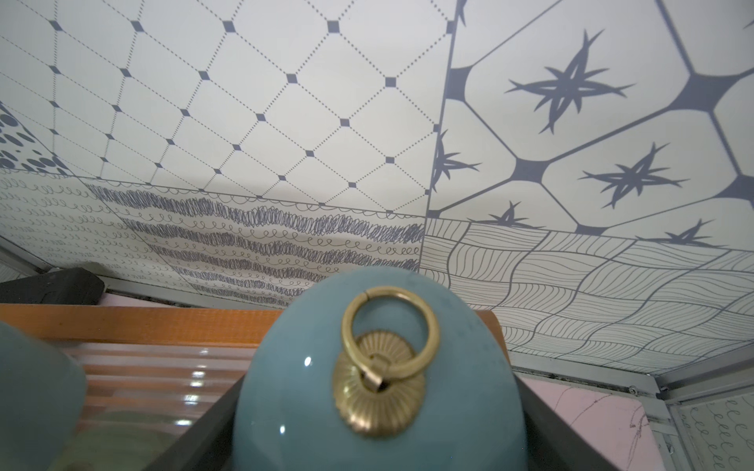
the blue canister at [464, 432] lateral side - Right
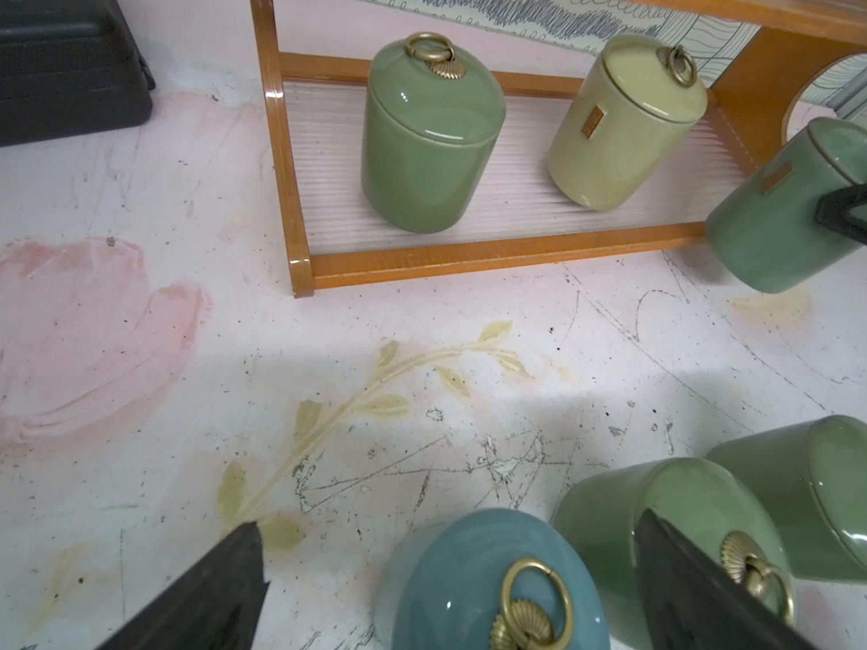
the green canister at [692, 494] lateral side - Right
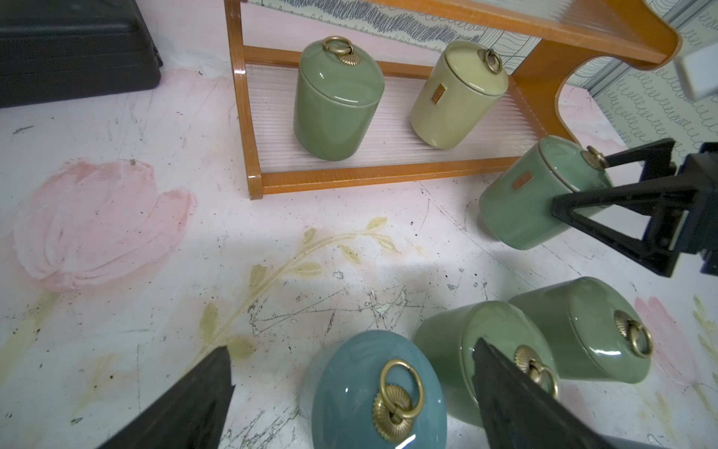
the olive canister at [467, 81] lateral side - Right
